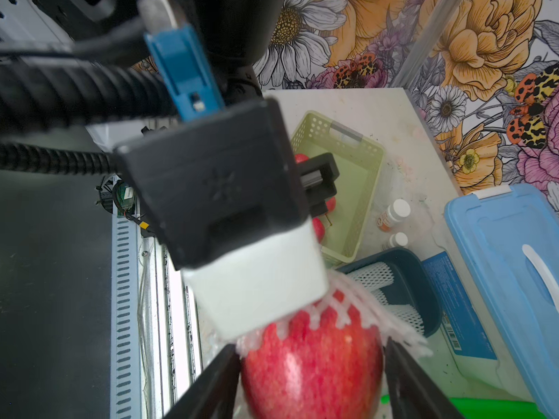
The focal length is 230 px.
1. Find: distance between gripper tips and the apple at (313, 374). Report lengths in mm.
19 millimetres
